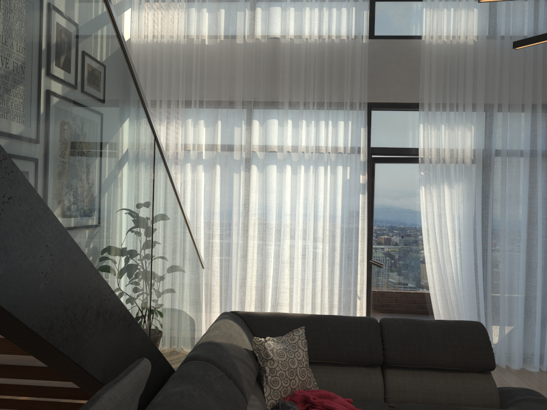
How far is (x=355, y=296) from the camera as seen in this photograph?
4.58 m

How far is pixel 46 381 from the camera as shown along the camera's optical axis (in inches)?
78.9

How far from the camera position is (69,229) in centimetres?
134

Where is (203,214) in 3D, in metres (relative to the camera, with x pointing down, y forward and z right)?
(0.09, 4.55, -0.67)

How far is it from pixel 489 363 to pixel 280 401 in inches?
49.3

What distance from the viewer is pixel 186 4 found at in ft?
14.9

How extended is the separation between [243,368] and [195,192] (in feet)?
8.08

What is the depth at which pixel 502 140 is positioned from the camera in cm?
436

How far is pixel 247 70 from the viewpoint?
4534 millimetres

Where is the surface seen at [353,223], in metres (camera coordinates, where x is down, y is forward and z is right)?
(0.18, 4.44, 0.75)

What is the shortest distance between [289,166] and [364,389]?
241cm

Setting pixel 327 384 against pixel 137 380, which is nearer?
pixel 137 380

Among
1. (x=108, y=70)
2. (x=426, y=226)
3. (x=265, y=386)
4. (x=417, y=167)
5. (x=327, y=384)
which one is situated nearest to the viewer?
(x=108, y=70)

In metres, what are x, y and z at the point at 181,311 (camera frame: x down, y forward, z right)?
(0.58, 2.58, -0.50)

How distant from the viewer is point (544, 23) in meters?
4.49

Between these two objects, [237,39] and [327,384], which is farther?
[237,39]

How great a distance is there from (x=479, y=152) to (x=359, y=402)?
2.74m

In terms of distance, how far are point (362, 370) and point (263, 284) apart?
1.83 meters

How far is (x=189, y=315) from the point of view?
2758 millimetres

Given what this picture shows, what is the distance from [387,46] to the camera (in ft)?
15.1

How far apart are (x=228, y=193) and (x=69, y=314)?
3.41 metres

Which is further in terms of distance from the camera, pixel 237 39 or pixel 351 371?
pixel 237 39

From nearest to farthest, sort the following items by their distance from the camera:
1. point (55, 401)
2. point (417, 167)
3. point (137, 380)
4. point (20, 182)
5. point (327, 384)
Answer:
point (20, 182) < point (137, 380) < point (55, 401) < point (327, 384) < point (417, 167)
